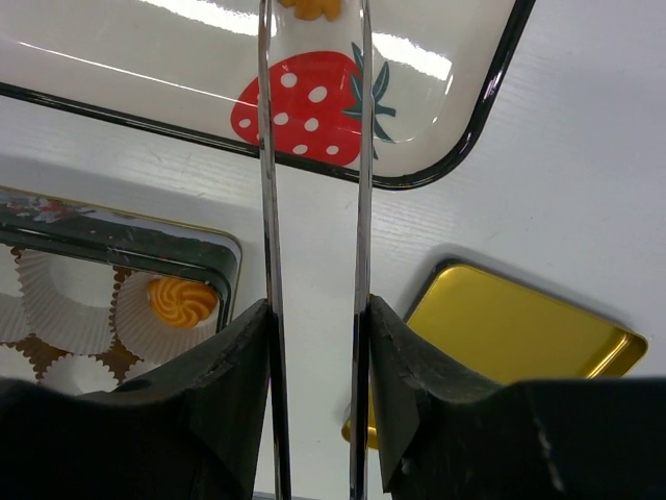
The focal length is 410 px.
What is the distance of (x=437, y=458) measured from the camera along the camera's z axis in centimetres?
5.6

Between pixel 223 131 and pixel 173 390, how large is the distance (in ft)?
0.575

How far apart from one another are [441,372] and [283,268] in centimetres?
19.4

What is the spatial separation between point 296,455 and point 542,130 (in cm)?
30.9

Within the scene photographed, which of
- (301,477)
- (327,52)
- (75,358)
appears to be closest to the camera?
(327,52)

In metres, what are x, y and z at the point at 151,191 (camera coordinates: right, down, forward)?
(-0.107, -0.036, 0.239)

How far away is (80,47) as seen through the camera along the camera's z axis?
0.659 ft

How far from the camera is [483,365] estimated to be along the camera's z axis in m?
0.309

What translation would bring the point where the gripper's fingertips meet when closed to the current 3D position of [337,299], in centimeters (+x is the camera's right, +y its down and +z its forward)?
(0.7, 1.2, 13.0)

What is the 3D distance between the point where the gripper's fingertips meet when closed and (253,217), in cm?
11.7

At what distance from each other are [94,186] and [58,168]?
2.0 centimetres

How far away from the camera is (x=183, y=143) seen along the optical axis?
227 mm

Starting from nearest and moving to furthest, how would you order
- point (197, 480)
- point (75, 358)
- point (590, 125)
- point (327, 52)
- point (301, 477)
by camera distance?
point (197, 480) → point (327, 52) → point (590, 125) → point (75, 358) → point (301, 477)

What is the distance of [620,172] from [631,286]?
8.9 cm

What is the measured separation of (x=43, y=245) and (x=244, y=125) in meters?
0.114

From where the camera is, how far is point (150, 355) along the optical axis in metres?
0.257

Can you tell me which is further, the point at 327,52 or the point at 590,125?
the point at 590,125

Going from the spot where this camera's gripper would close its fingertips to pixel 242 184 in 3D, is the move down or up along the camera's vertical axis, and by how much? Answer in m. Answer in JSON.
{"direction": "up", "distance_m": 0.059}

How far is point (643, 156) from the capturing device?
0.241m

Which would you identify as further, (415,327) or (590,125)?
(415,327)

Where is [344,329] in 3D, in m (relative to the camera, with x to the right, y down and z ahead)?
(0.007, 0.054, 0.291)

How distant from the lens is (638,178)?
0.811 feet

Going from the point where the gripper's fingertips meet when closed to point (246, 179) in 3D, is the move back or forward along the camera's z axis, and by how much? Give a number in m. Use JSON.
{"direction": "forward", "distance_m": 0.089}

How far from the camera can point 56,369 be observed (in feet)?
0.841

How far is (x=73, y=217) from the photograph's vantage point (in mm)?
223

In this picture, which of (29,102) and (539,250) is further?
(539,250)

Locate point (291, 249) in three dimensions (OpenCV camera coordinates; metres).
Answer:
(-0.027, -0.002, 0.260)
